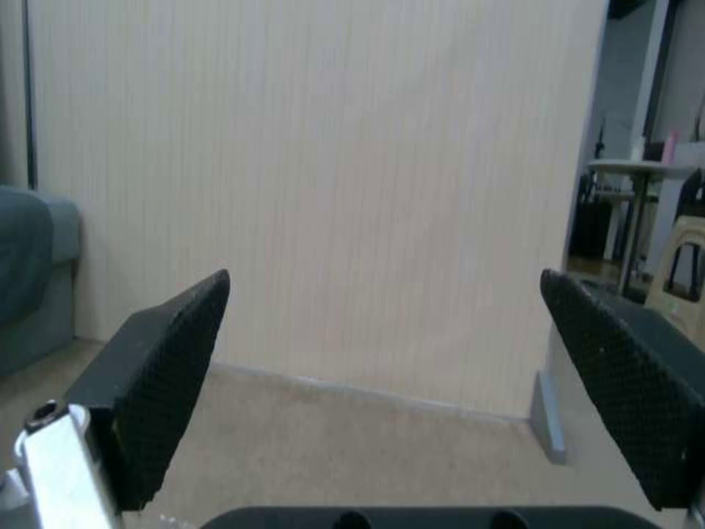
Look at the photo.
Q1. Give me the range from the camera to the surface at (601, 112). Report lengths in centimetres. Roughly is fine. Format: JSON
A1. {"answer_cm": 514}

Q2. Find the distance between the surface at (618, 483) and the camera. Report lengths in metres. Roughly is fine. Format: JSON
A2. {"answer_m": 0.74}

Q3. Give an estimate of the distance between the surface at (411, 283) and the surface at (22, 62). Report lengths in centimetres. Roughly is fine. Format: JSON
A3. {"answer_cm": 101}

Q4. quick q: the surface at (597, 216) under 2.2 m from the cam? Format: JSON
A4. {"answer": false}

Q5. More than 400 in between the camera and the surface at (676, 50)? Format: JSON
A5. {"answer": false}

